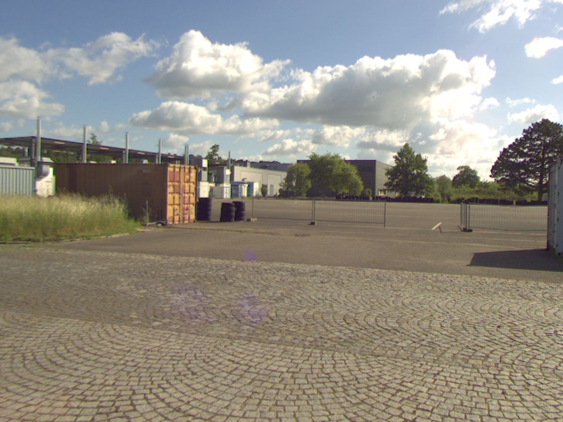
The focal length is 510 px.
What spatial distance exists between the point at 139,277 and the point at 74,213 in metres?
9.18

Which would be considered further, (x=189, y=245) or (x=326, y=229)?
(x=326, y=229)

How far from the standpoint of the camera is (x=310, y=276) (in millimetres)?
9608

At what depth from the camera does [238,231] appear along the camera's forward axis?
19055 mm

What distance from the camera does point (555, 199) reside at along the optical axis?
14.6 metres

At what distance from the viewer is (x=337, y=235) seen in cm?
1852

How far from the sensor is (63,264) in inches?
421

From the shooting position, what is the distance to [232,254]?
12.7m

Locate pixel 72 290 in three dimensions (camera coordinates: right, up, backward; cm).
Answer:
(-308, -113, -779)

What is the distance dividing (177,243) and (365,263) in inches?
239

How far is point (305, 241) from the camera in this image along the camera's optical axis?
51.6 feet

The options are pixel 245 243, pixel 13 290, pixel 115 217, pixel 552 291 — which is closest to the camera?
pixel 13 290

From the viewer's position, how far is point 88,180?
23459 millimetres

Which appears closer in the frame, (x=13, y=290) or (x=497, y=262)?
(x=13, y=290)

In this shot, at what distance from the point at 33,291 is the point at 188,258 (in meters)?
4.87

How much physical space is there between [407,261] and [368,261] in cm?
94

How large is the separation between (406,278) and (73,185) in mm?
18822

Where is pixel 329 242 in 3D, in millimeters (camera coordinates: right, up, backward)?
(1477, -919, -15366)

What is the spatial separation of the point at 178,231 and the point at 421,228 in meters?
9.88

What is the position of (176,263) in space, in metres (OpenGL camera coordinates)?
(-2.20, -1.08, -11.00)

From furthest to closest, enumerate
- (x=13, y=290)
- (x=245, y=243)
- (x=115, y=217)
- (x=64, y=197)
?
1. (x=64, y=197)
2. (x=115, y=217)
3. (x=245, y=243)
4. (x=13, y=290)

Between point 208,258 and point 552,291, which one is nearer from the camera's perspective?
point 552,291

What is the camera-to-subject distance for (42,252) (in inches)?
505
